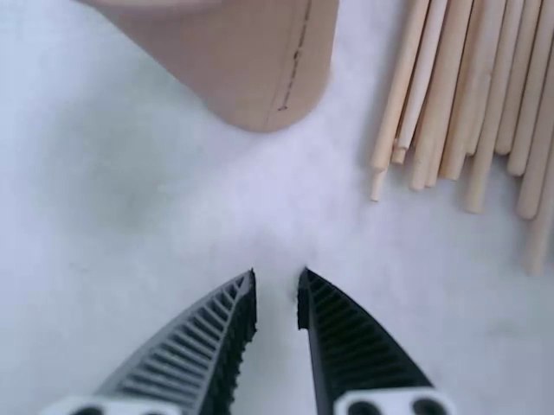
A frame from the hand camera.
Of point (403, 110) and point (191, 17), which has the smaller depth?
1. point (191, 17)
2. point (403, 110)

1

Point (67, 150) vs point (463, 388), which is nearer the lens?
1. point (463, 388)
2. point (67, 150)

1

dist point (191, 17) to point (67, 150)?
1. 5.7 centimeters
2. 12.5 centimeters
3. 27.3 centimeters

2

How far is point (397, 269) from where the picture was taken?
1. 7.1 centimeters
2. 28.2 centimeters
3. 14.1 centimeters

3

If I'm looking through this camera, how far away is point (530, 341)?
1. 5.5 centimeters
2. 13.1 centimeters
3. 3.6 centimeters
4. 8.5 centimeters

2

